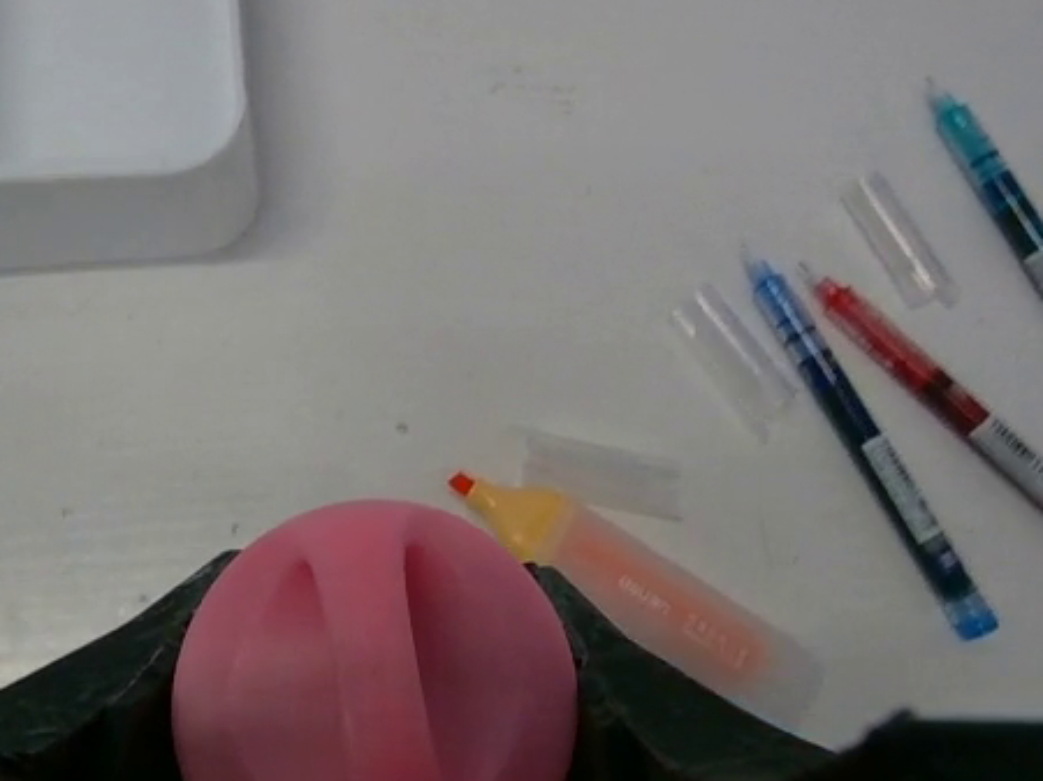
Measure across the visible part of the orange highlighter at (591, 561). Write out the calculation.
Physical span ≈ 10.6 cm
Edge pixels: (456, 475), (809, 702)
Span in pixels = sqrt((809 - 456)^2 + (702 - 475)^2) = 420 px
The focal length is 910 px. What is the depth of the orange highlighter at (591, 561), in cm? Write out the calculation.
Depth = focal length * physical span / span in pixels = 910 * 10.6 / 420 = 23.0 cm
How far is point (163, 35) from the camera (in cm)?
26.2
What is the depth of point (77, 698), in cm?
8.7
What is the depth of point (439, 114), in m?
0.27
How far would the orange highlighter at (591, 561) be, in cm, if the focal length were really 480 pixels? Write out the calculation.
Depth = focal length * physical span / span in pixels = 480 * 10.6 / 420 = 12.1 cm
